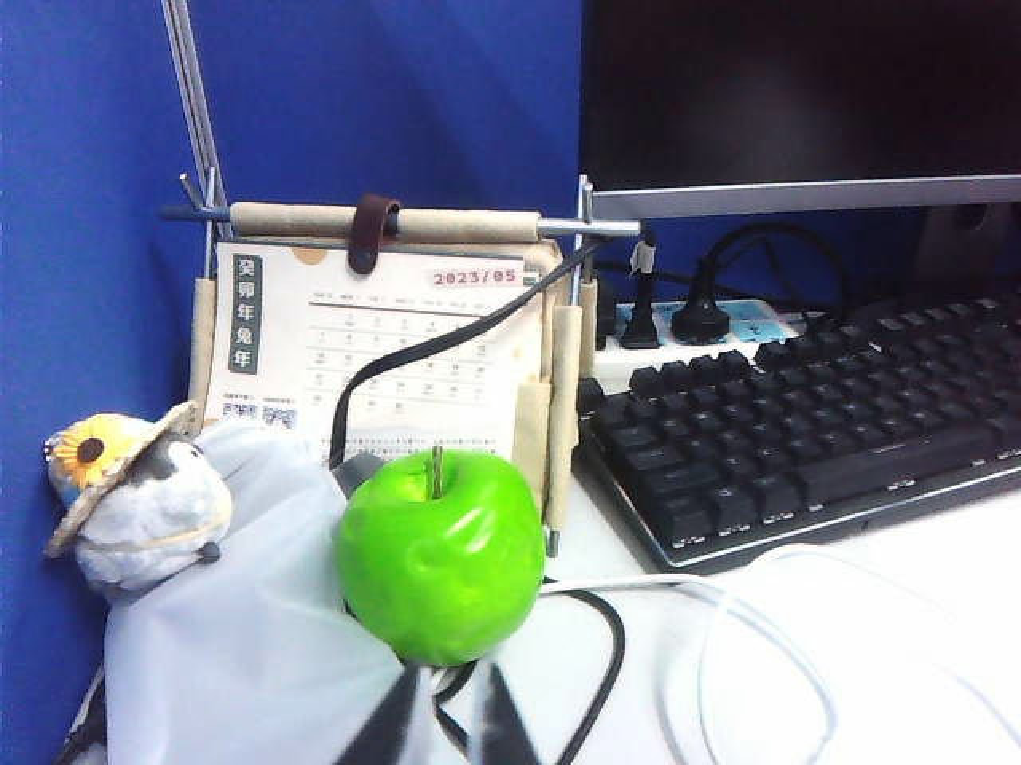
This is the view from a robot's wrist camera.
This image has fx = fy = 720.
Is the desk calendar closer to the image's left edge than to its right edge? yes
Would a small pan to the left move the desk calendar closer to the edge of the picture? no
